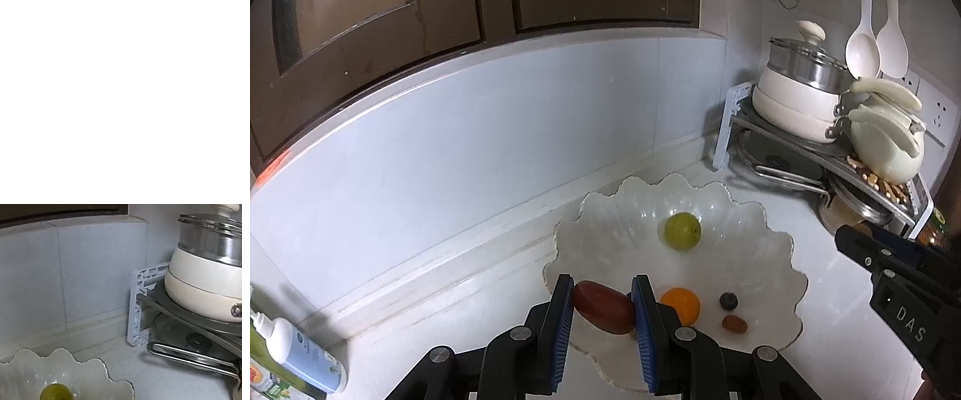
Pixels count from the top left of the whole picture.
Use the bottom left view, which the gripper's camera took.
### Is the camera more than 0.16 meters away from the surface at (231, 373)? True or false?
true

